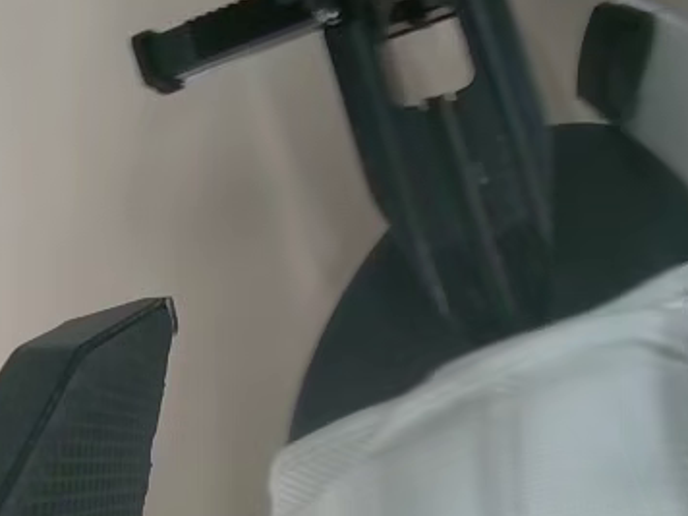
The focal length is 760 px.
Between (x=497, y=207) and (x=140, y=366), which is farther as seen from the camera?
(x=497, y=207)

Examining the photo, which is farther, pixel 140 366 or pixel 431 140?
pixel 431 140

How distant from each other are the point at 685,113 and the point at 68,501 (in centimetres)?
10.6

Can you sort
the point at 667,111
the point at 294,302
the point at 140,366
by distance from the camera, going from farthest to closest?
the point at 294,302 → the point at 667,111 → the point at 140,366

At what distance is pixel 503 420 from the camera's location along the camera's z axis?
11.2cm

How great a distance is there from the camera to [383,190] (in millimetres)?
131

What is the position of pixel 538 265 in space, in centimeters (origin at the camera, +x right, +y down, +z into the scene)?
(3.3, 0.1, 12.7)

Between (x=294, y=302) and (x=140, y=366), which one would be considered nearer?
(x=140, y=366)

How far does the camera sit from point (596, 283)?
12.8cm

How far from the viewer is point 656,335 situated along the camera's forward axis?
0.355 feet

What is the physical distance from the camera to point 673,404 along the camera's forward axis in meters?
0.101

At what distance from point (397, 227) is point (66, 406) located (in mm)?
72

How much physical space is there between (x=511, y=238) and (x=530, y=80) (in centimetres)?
2.6

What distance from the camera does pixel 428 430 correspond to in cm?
12.1

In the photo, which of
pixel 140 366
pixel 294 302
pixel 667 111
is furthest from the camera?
pixel 294 302

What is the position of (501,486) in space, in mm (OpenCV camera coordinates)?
(22, 31, 103)

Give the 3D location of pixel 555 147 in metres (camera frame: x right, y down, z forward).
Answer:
(0.041, -0.021, 0.146)

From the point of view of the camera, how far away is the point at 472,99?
0.126 meters

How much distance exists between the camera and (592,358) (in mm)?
111

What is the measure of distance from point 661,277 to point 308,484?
0.073 meters

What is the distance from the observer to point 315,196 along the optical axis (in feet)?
0.656

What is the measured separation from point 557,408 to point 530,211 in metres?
0.034
